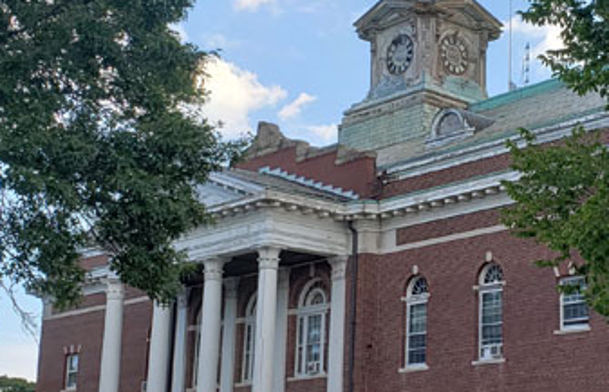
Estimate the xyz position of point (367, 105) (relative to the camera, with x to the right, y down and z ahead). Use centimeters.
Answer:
(233, -332, 4486)

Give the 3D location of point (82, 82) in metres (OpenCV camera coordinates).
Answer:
(-3.10, -1.59, 17.29)

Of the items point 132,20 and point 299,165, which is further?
point 299,165

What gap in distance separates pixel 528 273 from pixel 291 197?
23.6ft

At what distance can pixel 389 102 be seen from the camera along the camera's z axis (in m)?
43.9

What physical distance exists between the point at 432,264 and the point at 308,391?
19.2ft

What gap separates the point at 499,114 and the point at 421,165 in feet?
18.0

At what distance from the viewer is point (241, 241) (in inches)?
1378

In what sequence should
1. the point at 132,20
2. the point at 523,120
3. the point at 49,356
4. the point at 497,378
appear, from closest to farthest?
the point at 132,20
the point at 497,378
the point at 523,120
the point at 49,356

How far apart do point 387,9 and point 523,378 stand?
18.7 m

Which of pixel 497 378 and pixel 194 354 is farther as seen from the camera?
pixel 194 354

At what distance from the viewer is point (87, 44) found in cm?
1708

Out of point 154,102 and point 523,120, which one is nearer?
point 154,102

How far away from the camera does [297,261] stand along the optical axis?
37338 mm

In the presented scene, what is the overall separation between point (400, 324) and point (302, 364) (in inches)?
166

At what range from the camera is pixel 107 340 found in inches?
1559

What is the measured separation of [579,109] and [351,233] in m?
7.52

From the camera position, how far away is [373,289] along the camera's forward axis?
35.3 metres

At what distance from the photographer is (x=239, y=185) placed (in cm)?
3485

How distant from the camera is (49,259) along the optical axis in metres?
16.9

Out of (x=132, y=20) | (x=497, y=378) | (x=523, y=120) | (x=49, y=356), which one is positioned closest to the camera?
(x=132, y=20)

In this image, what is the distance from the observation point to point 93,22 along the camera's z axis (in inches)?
665

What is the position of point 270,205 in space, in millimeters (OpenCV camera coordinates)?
(-949, 252, 34165)
